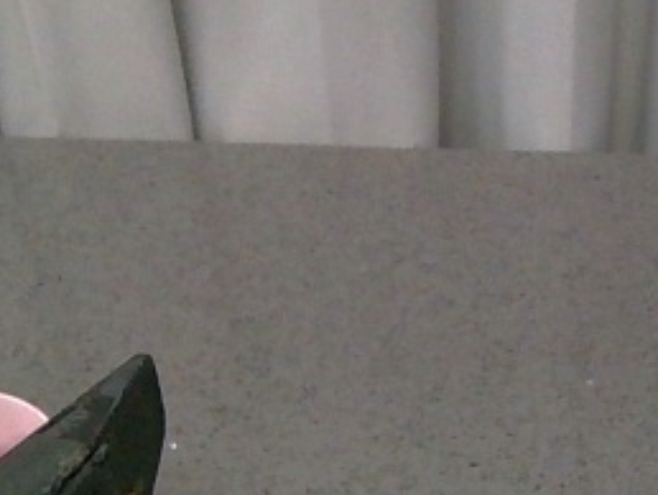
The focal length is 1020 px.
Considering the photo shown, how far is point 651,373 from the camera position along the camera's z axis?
506 millimetres

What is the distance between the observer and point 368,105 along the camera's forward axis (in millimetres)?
705

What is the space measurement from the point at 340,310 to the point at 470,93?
0.716 ft

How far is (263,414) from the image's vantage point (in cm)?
51.2

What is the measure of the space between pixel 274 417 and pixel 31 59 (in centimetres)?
35.6

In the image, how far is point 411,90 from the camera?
696mm

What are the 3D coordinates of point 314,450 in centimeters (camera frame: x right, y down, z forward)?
(-0.5, 9.4, 49.0)

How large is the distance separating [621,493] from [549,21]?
32.7cm

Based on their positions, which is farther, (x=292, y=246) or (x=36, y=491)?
(x=292, y=246)

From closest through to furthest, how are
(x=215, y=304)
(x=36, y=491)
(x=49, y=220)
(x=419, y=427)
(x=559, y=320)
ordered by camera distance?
(x=36, y=491) → (x=419, y=427) → (x=559, y=320) → (x=215, y=304) → (x=49, y=220)

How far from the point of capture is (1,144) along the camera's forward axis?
0.758 meters

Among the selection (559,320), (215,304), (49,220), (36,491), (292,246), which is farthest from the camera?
(49,220)

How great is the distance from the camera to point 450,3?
0.673 m

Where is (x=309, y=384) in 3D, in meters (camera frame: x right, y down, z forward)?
(-0.008, 0.068, 0.527)

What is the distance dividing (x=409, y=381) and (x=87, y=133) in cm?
34.8

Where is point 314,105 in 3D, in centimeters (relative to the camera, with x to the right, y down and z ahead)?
(-0.9, -9.9, 71.4)

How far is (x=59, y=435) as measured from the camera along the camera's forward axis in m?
0.090

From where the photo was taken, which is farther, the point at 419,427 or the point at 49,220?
the point at 49,220

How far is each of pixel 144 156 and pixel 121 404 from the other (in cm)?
64.8

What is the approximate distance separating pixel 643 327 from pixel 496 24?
242 millimetres

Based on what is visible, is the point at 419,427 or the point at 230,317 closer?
the point at 419,427

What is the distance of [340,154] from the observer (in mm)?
713

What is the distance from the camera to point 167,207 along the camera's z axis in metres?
0.674
